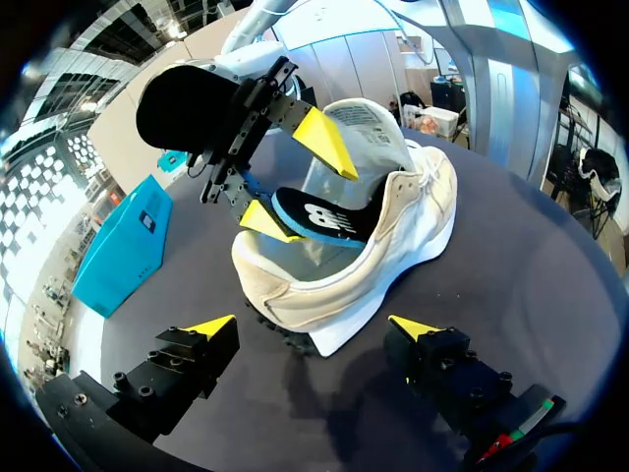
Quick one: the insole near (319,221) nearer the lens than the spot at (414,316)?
yes
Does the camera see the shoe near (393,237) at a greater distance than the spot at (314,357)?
no
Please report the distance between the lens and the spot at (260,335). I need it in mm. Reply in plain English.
Measured from the camera, the spot at (260,335) is 204 mm away.
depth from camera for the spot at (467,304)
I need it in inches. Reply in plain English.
Relative to the camera, the spot at (467,304) sits at a depth of 6.0 in.
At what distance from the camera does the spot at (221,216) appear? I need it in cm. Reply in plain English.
The depth of the spot at (221,216) is 39.7 cm.
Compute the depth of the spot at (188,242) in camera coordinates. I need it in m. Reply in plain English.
The distance between the lens and the spot at (188,242) is 0.383 m.
